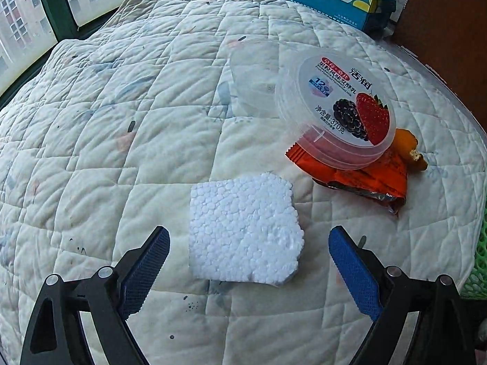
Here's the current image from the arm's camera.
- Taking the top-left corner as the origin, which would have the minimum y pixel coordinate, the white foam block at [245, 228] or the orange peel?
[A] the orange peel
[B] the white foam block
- A
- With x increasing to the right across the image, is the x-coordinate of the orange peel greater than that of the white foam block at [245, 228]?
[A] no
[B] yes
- B
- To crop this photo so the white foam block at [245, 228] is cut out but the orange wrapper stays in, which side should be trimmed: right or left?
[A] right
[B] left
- B
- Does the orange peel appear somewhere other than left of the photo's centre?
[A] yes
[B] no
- A
